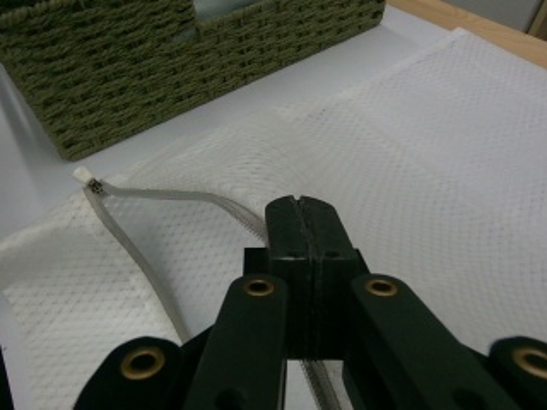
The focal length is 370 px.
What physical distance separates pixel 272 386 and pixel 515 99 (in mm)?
380

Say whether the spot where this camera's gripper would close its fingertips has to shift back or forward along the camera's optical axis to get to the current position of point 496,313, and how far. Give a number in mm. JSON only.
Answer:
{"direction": "forward", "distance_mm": 106}

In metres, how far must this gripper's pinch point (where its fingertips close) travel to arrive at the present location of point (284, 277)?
0.033

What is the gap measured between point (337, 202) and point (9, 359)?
0.761ft

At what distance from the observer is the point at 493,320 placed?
0.217 m

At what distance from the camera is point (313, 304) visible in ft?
0.269

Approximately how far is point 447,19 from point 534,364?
501 millimetres

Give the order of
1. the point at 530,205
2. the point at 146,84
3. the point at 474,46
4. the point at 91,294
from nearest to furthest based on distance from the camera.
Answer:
the point at 91,294, the point at 530,205, the point at 146,84, the point at 474,46

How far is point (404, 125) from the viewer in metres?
0.324

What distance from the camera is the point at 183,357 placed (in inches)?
2.27

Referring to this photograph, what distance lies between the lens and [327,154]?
30.7 cm

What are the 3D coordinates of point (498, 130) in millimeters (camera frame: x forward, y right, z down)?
(314, 188, -62)

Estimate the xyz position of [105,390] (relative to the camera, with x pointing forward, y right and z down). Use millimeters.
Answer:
(50, -23, 25)

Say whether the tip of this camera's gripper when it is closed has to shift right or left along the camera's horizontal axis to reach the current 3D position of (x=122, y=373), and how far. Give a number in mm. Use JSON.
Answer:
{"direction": "left", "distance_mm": 28}

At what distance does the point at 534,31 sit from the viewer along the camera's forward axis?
124.4cm

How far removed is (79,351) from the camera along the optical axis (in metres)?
0.214

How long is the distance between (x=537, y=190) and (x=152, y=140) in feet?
1.013

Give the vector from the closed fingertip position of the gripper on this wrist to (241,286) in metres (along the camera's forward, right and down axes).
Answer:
(-0.040, -0.012, 0.009)

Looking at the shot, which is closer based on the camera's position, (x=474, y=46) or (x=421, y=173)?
(x=421, y=173)

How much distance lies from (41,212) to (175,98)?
14.7 cm

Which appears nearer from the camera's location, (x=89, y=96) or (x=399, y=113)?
(x=89, y=96)

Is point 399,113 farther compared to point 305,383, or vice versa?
point 399,113

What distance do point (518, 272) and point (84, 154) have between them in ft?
1.109

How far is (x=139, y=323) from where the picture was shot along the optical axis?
0.220m

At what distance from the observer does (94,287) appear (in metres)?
0.232

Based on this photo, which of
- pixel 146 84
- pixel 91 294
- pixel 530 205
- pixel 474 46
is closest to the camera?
pixel 91 294

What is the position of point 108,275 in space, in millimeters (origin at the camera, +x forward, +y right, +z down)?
(235, -106, 46)
